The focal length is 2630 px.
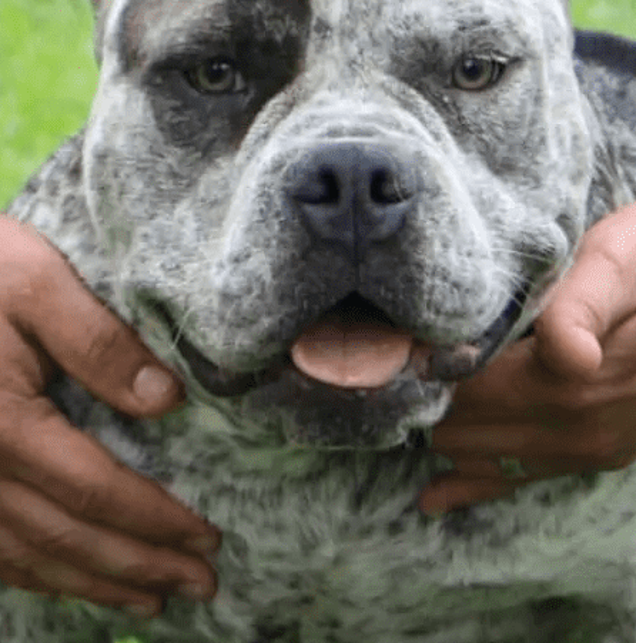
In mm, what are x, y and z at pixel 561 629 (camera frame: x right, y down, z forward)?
(308, 390, 3334)

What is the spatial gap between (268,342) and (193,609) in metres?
0.55

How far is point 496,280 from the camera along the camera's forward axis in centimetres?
280

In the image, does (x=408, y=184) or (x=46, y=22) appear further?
(x=46, y=22)

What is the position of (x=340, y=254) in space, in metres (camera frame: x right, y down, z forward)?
(0.02, -0.07, 2.69)

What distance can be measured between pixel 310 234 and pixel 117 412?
50cm

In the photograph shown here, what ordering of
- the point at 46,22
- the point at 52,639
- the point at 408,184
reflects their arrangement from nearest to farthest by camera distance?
the point at 408,184 < the point at 52,639 < the point at 46,22

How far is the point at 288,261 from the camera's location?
8.86ft

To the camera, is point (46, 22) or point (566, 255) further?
point (46, 22)

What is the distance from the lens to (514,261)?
2.88m

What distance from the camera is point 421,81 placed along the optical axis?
2.88 metres

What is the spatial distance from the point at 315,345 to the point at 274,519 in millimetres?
375

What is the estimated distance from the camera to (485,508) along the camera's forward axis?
3.08m

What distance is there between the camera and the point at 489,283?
9.11ft

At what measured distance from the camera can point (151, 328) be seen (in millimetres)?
2973

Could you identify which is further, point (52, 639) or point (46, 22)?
point (46, 22)

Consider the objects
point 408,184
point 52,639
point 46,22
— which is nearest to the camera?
point 408,184

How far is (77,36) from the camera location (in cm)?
888

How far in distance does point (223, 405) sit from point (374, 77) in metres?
0.40

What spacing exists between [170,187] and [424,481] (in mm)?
472

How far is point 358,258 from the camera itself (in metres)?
2.69

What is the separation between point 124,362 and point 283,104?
332 mm

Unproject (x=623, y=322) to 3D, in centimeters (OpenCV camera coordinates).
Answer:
(32, 0, 273)
